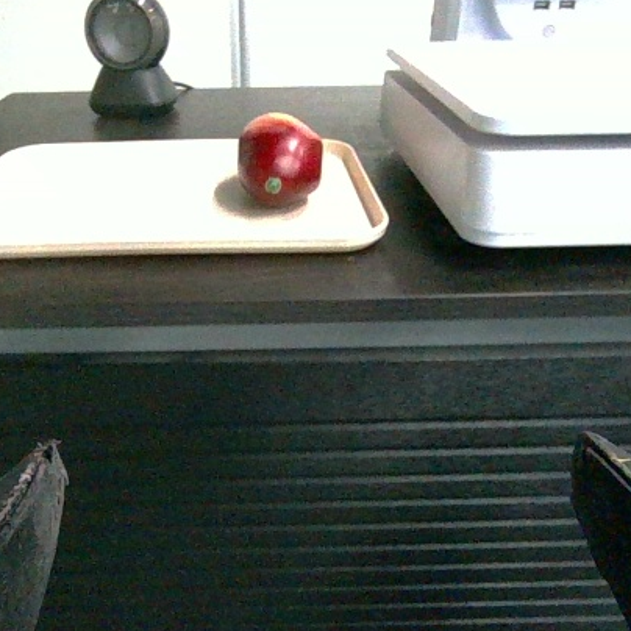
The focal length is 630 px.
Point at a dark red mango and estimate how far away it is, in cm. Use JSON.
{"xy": [278, 163], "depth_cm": 42.2}
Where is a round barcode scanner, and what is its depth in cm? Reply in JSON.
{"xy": [131, 47], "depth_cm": 68.9}
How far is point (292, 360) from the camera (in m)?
0.355
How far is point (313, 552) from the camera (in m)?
0.421
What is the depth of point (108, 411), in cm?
36.8
